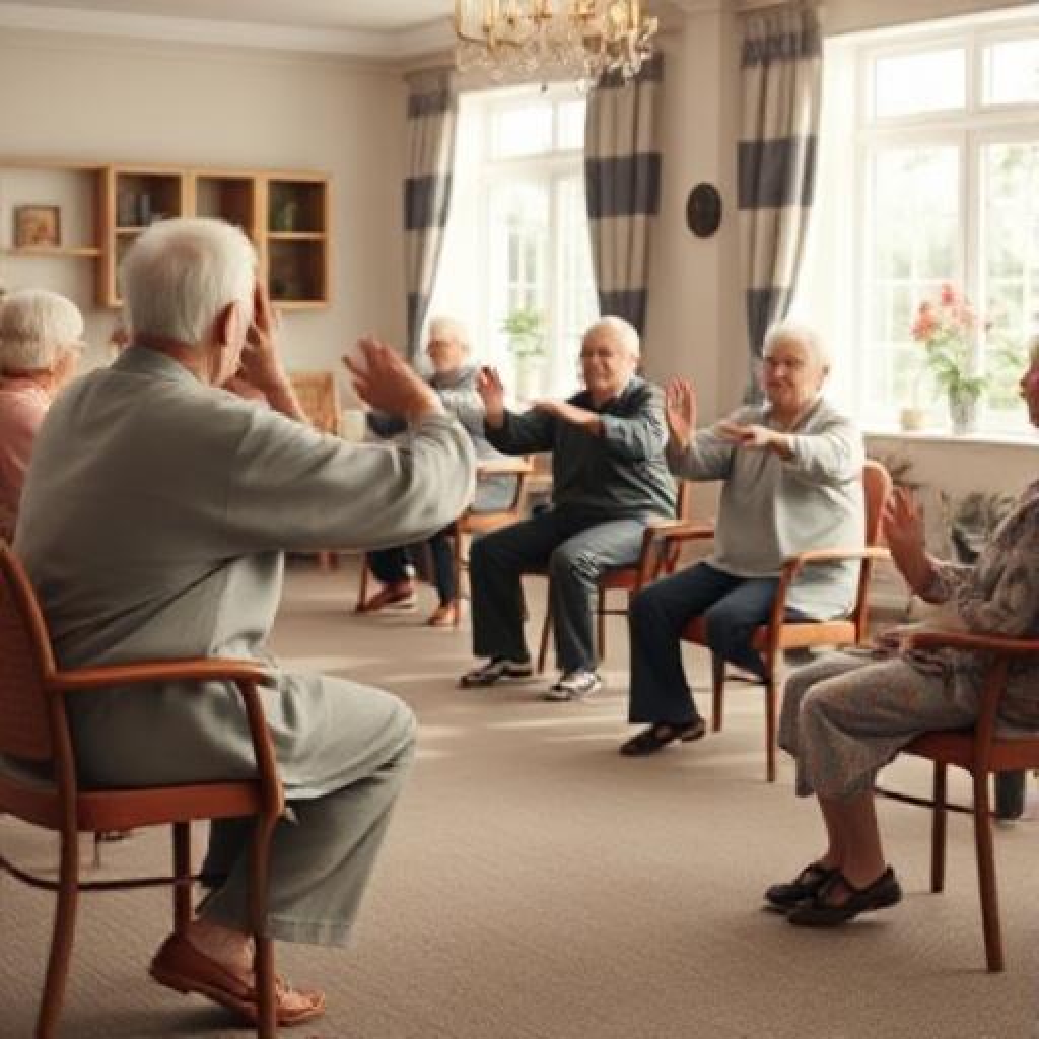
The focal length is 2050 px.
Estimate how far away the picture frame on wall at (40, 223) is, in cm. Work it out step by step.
Edge pixels: (14, 225), (60, 225)
Physical size ≈ 25.4 cm
Apparent size = 60 − 14 = 46 px
Depth = focal length × physical size ÷ apparent size = 2050 × 25.4 ÷ 46 = 1132.0 cm
